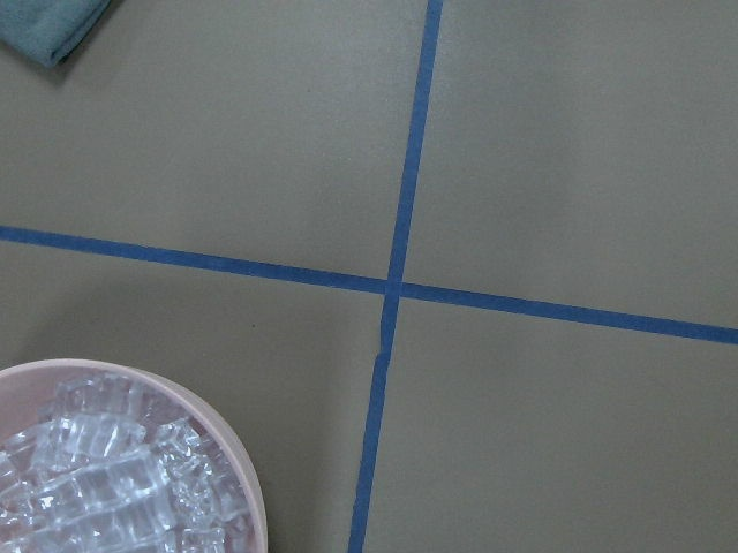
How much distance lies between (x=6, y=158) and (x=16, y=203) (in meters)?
0.03

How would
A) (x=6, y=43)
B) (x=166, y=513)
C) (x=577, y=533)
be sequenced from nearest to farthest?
(x=166, y=513) → (x=577, y=533) → (x=6, y=43)

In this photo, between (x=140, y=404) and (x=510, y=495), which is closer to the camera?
(x=140, y=404)

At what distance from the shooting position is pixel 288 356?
1.172 ft

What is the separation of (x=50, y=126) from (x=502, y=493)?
39.7cm

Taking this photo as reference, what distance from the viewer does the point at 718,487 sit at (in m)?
0.34

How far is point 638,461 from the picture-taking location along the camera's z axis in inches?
13.61

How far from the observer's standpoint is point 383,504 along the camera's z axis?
35.0 cm

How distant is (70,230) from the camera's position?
367 mm

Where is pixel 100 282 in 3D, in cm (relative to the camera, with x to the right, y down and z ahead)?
(-18.4, 0.6, 36.4)

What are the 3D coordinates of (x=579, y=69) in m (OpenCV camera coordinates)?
(0.141, -0.139, 0.360)

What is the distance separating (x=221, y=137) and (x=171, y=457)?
209 mm

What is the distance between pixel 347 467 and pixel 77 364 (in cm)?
17.8

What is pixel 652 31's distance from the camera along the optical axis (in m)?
0.36

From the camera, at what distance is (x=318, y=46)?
1.204ft

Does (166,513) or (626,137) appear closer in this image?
(166,513)

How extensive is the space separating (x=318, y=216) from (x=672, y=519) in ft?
1.00

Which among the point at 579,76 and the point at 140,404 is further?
the point at 579,76

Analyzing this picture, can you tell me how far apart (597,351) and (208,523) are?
26.2 centimetres

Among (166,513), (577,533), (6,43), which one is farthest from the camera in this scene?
(6,43)

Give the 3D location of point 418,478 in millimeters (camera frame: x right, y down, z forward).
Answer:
(31, 134, 350)

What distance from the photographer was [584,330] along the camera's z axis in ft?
1.15

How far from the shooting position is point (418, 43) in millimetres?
365
